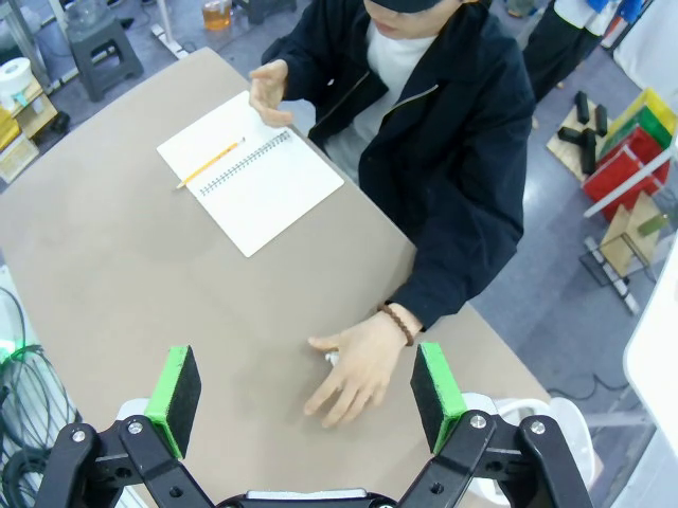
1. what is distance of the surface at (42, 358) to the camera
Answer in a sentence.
The surface at (42, 358) appears at a camera distance of 0.61 m.
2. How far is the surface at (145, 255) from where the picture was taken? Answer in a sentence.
From where the picture was taken, the surface at (145, 255) is about 0.57 m away.
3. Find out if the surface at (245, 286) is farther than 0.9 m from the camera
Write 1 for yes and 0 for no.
0
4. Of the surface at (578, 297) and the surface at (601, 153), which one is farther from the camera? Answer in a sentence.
Measured from the camera, the farther of the surface at (601, 153) and the surface at (578, 297) is the surface at (601, 153).
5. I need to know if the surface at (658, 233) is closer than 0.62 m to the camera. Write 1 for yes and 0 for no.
0
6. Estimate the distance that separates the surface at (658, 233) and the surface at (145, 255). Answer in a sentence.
The real-world distance between the surface at (658, 233) and the surface at (145, 255) is approximately 2.00 m.
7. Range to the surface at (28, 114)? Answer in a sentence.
From the lens, the surface at (28, 114) is about 1.44 m away.
